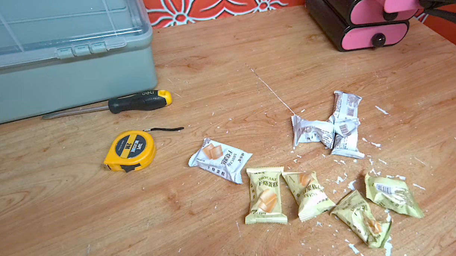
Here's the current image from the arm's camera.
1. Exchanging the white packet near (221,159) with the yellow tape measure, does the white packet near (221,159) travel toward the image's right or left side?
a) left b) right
a
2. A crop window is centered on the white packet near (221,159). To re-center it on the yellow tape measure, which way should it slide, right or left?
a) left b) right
a
